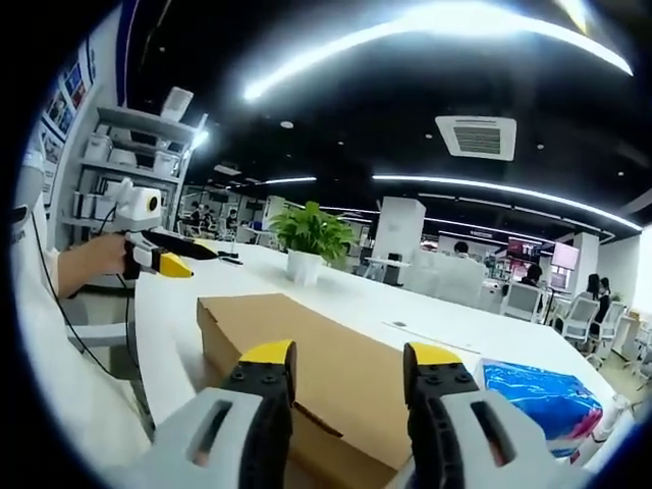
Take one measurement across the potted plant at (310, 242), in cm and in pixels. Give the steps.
Real size ≈ 26.9 cm
Opposite edges: (288, 251), (350, 228)
Size in the image = √((350 - 288)² + (251 - 228)²) = 66 px
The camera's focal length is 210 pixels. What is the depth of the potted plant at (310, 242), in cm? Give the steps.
Depth = focal length × real size / size in the image = 210 × 26.9 / 66 = 85.6 cm
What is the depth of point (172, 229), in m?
1.613
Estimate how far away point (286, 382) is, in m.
0.071
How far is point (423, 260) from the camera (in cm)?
120.6
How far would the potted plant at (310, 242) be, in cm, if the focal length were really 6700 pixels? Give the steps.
Depth = focal length × real size / size in the image = 6700 × 26.9 / 66 = 2730.8 cm
